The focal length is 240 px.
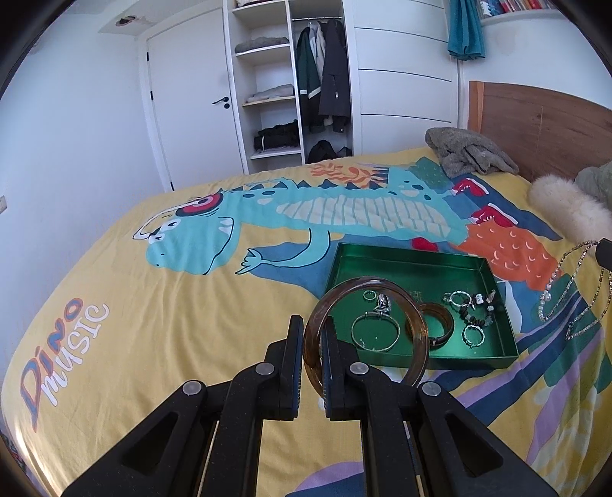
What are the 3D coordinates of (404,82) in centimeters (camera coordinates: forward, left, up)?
(105.1, -57.1, 108.6)

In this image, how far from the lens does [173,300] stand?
0.387m

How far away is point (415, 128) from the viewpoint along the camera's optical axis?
122.9 centimetres

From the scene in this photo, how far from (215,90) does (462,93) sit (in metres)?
1.924

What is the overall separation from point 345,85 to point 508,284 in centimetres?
136.6

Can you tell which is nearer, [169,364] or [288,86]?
[169,364]

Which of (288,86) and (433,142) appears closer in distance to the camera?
(433,142)

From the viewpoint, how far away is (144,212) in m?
0.851

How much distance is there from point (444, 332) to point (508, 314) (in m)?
0.135

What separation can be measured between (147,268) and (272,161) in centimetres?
135.3

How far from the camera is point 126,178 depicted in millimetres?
1512

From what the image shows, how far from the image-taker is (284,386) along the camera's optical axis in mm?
75

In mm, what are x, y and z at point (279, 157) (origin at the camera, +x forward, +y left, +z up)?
(1563, 231, 738)

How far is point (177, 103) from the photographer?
1553 mm

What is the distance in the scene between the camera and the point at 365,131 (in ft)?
4.176

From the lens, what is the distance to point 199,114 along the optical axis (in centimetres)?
164.8

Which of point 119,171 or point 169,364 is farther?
point 119,171

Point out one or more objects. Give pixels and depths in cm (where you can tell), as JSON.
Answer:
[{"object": "yellow dinosaur cover", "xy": [172, 324], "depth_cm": 34.6}, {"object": "beaded bracelet", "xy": [478, 309]}, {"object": "grey blanket", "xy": [469, 153], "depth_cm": 60.6}, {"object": "brown bangle", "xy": [435, 321]}, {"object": "open wardrobe", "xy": [291, 85]}, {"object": "silver bangle", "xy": [375, 331]}]
